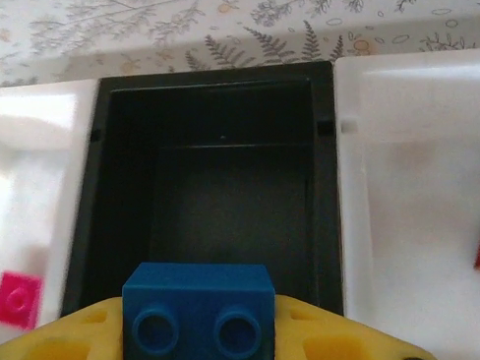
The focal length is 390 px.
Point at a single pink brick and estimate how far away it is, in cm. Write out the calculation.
Pixel: (17, 298)
Opposite edges: (11, 324), (21, 274)
Span in pixels = √((21 − 11)² + (324 − 274)²) = 51 px
Real span ≈ 3.0 cm
Depth = focal length × real span ÷ span in pixels = 390 × 3.0 ÷ 51 = 22.9 cm
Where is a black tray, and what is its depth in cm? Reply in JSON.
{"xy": [213, 74], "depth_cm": 19.1}
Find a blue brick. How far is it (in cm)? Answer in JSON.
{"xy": [199, 325], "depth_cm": 7.8}
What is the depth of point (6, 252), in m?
0.278
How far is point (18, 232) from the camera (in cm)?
28.1
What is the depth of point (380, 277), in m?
0.210
